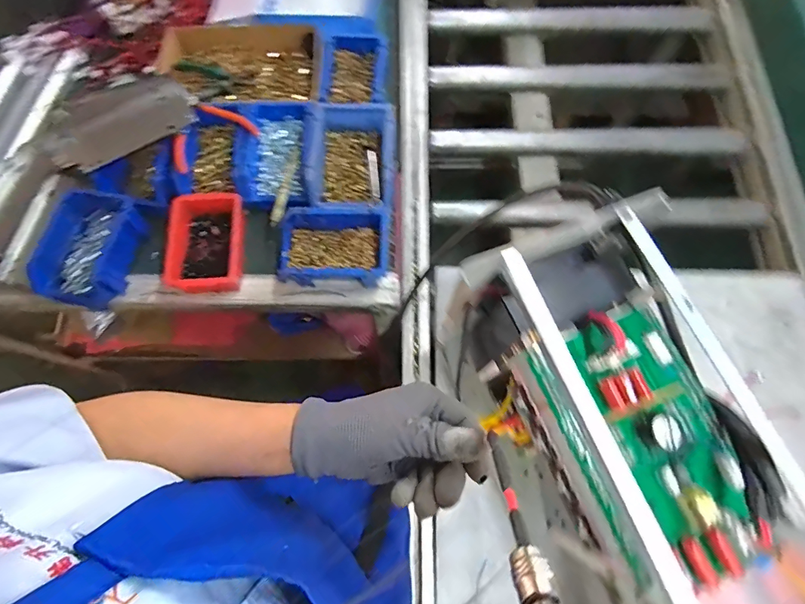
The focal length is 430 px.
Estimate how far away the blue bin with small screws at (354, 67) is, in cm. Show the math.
Edge pixels: (321, 69), (387, 69)
Actual span ≈ 11.1 cm
Span in the image = 387 - 321 = 66 px
Distance = focal length × actual span / span in the image = 430 × 11.1 / 66 = 72.3 cm
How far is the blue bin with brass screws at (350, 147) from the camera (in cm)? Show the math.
Edge pixels: (353, 104), (353, 205)
Actual span ≈ 15.8 cm
Span in the image = 205 - 104 = 101 px
Distance = focal length × actual span / span in the image = 430 × 15.8 / 101 = 67.3 cm
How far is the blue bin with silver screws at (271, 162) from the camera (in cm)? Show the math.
Edge pixels: (270, 102), (269, 208)
Actual span ≈ 16.5 cm
Span in the image = √((270 - 269)² + (208 - 102)²) = 106 px
Distance = focal length × actual span / span in the image = 430 × 16.5 / 106 = 66.9 cm
